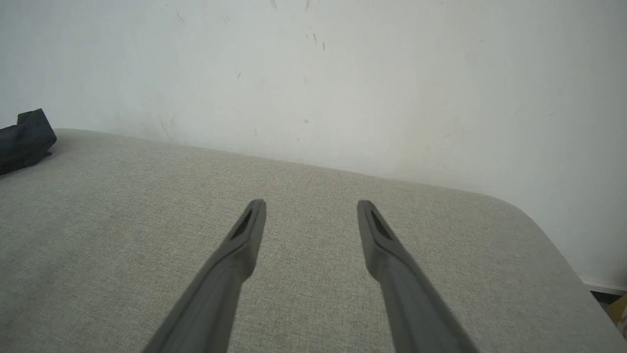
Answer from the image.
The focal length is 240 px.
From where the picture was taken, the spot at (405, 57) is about 42.9 centimetres away.
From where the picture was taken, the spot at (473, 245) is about 31.2 centimetres away.
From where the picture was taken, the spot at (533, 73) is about 39.5 centimetres away.
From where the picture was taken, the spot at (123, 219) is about 28.8 centimetres away.
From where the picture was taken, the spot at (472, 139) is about 48.2 centimetres away.
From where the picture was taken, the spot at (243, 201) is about 33.6 centimetres away.
